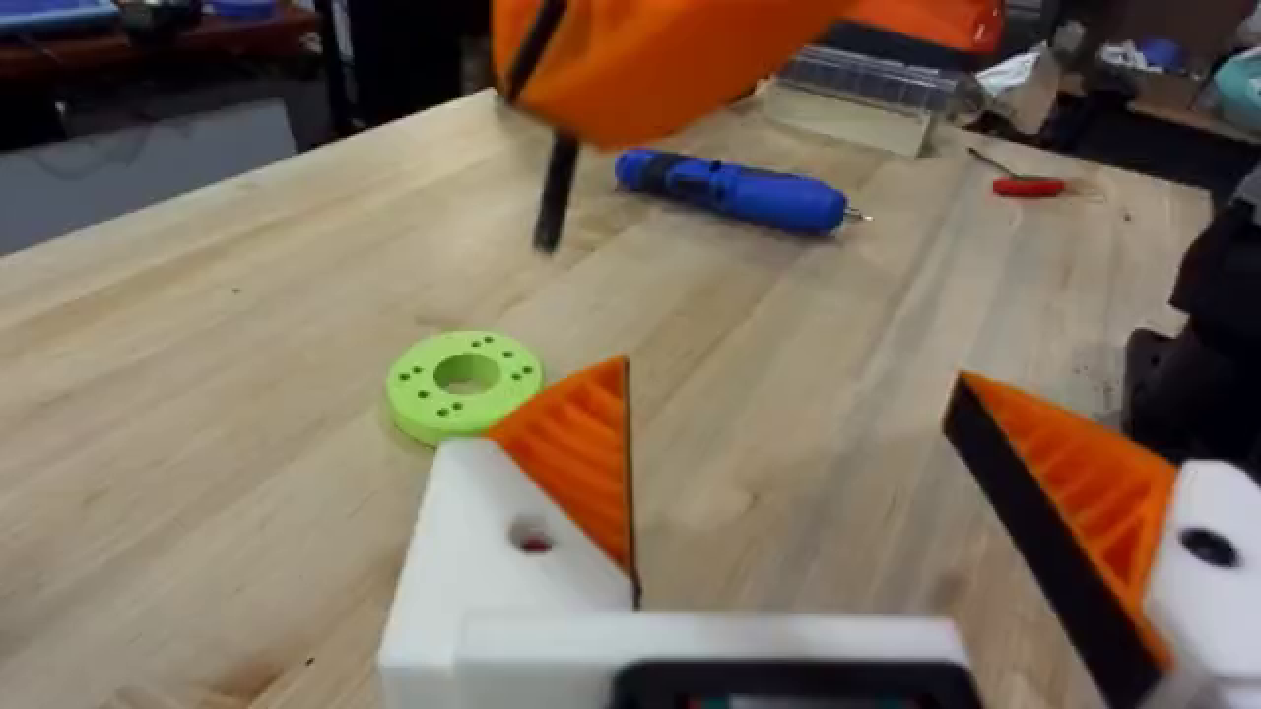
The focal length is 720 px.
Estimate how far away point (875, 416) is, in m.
0.44
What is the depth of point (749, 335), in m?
0.50
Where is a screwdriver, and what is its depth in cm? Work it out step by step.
Position in the image: (781, 199)
Endpoints: (616, 170), (870, 217)
Size in the image = √((870 − 616)² + (217 − 170)²) = 258 px
True size ≈ 23.6 cm
Depth = focal length × true size ÷ size in the image = 720 × 23.6 ÷ 258 = 65.9 cm
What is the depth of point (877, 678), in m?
0.10
